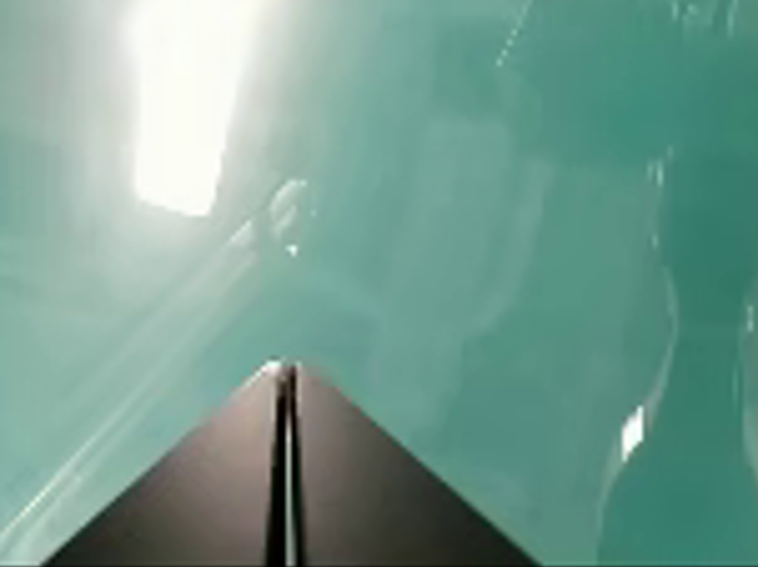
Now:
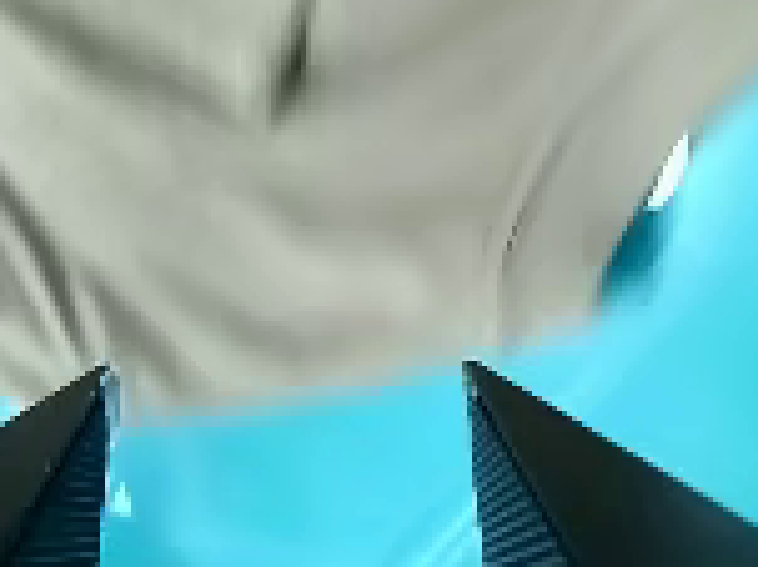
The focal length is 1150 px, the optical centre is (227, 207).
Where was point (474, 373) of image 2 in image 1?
on the gripper
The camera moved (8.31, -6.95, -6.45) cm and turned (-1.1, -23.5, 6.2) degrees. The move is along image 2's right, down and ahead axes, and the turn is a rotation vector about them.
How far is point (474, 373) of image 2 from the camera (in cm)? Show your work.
Match in image 1: it moves with the camera, so can't triangulate
Depth by eye ≈ 19.1 cm
